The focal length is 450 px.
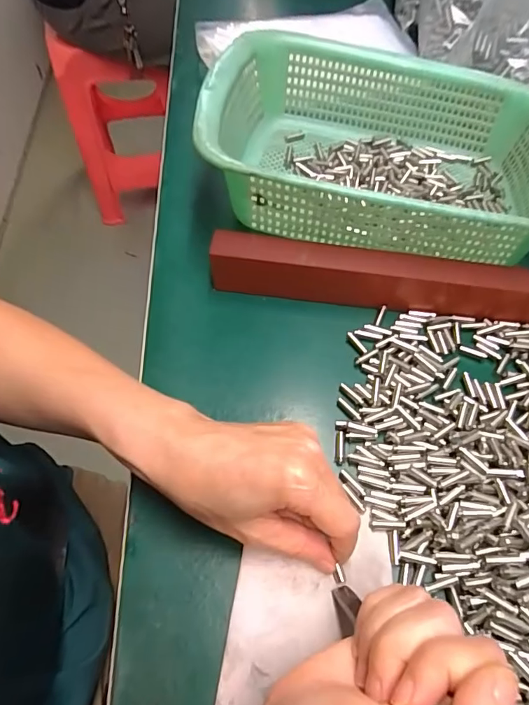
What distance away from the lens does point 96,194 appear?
1.527m

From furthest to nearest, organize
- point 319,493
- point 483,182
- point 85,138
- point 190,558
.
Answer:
point 85,138 → point 483,182 → point 190,558 → point 319,493

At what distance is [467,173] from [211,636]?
1.500 feet

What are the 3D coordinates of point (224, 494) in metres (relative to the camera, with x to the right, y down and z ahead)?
(-0.017, 0.070, 0.218)

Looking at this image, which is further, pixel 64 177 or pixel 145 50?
pixel 64 177

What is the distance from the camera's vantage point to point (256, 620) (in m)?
0.228

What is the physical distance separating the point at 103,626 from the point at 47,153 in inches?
57.79

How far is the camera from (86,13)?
1.102 meters

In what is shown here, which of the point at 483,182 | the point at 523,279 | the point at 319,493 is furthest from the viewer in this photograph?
the point at 483,182

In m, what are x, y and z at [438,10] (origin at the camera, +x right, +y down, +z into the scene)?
(0.212, -0.400, 0.546)

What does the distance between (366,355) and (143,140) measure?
5.150 feet

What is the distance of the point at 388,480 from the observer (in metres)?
0.267

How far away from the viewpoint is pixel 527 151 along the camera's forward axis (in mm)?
407

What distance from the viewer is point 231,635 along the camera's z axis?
0.737 ft

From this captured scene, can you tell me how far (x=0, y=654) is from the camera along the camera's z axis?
8.17 inches

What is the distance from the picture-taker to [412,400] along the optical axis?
0.300 metres

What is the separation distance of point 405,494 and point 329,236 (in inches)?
8.18

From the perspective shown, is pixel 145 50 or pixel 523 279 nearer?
pixel 523 279

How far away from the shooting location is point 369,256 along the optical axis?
1.103 ft

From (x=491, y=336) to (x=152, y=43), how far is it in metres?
1.156

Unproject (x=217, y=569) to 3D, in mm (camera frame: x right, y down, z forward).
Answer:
(-24, 122, 248)

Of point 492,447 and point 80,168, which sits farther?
point 80,168

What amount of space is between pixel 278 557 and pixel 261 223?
0.249 m
